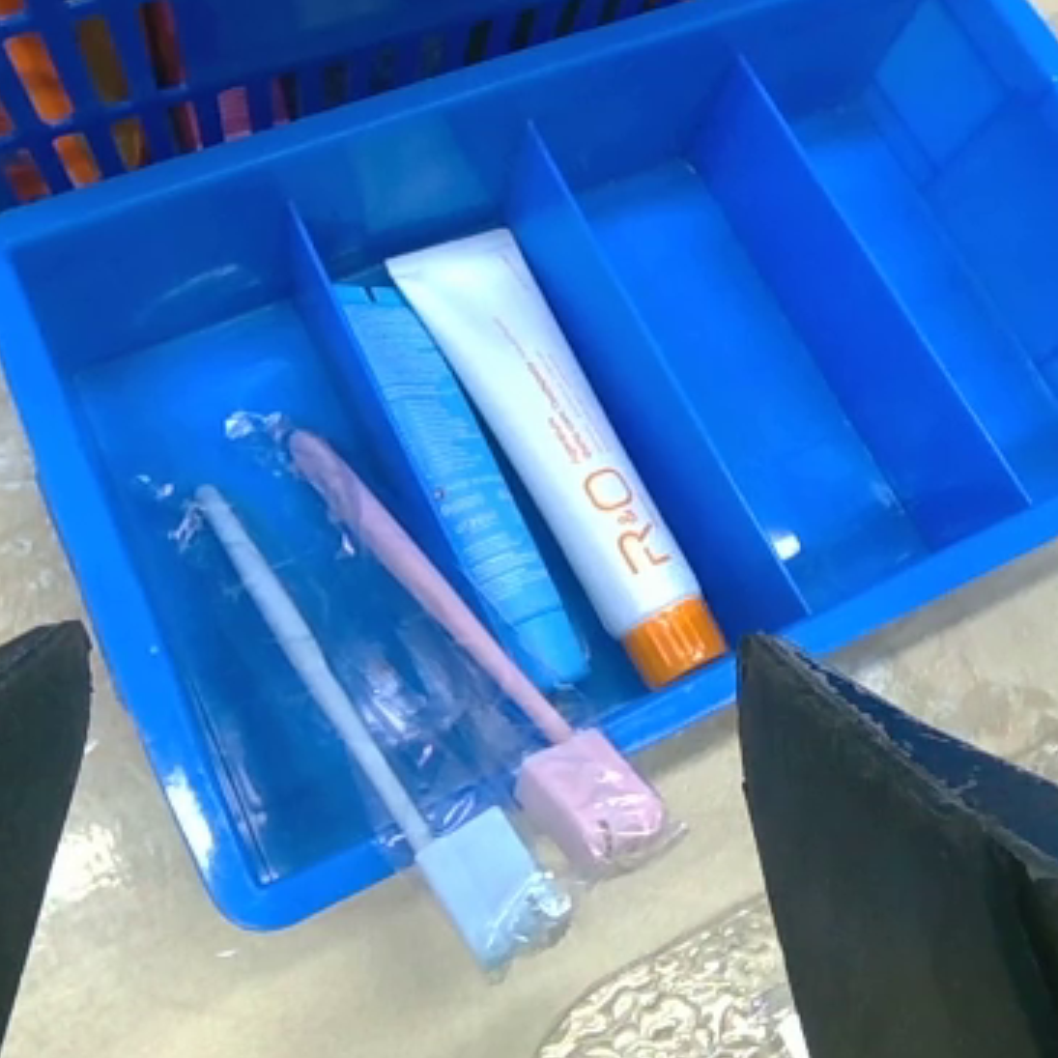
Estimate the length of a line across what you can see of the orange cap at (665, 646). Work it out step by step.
True size: about 2.5 cm
Endpoints: (637, 663), (710, 622)
Size in the image = sqrt((710 - 637)^2 + (663 - 622)^2) = 84 px
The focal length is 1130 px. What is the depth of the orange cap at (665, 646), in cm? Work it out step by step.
Depth = focal length * true size / size in the image = 1130 * 2.5 / 84 = 33.6 cm
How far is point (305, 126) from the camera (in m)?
0.322
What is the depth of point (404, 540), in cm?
31.9
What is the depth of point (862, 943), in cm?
10.1
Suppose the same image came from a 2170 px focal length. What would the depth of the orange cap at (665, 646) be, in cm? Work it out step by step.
Depth = focal length * true size / size in the image = 2170 * 2.5 / 84 = 64.6 cm
